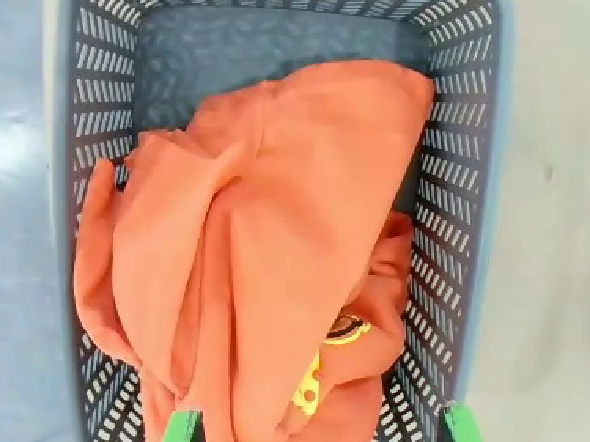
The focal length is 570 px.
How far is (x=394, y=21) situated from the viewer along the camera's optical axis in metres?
0.37

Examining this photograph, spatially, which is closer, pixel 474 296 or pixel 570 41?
pixel 474 296

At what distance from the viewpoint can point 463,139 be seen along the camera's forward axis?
308mm

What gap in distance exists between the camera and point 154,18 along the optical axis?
1.203 feet

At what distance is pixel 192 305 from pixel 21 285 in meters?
1.24

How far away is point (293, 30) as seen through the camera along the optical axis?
1.225 feet

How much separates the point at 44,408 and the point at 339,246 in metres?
1.41

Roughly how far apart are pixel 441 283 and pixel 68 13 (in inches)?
10.03

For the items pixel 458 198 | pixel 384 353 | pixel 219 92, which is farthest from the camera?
pixel 219 92

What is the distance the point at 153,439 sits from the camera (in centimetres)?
25.5

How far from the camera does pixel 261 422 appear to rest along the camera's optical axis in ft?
0.78

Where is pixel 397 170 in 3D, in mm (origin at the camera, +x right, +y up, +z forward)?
(55, 27, 302)

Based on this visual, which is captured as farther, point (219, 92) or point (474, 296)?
point (219, 92)

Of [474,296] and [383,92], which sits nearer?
[474,296]

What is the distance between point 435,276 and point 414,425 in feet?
0.33

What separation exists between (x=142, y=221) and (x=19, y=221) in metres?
1.18

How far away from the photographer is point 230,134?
1.044ft

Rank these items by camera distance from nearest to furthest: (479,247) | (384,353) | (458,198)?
(479,247) < (458,198) < (384,353)

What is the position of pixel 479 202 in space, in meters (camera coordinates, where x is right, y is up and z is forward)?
(0.095, 0.010, 0.284)

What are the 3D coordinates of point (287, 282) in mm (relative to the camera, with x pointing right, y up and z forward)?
(-4, -28, 258)

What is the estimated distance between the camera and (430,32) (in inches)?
14.42

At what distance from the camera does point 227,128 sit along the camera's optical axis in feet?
1.07

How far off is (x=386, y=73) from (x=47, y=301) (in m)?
1.24
